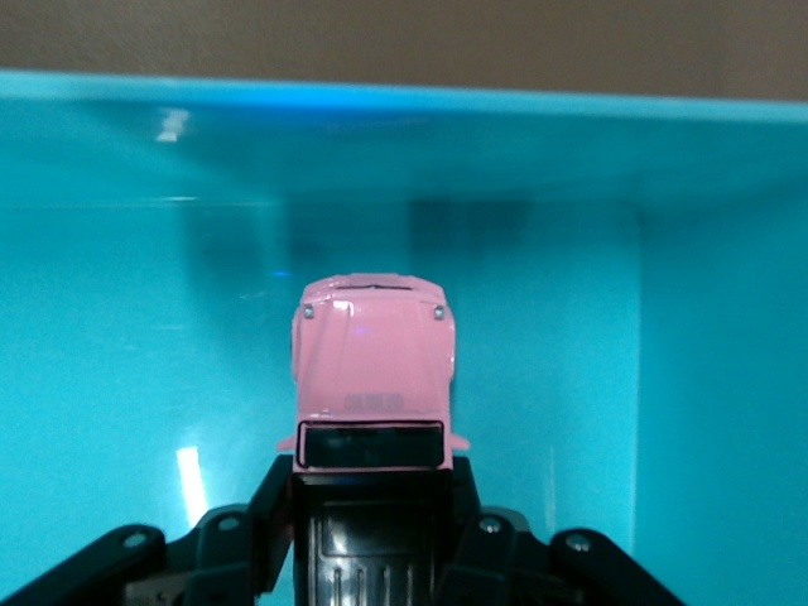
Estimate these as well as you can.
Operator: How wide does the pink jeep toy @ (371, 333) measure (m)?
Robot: 0.047 m
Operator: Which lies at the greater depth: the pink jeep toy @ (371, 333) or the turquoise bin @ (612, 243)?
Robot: the turquoise bin
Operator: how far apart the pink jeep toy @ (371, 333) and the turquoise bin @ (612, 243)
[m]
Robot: 0.146 m
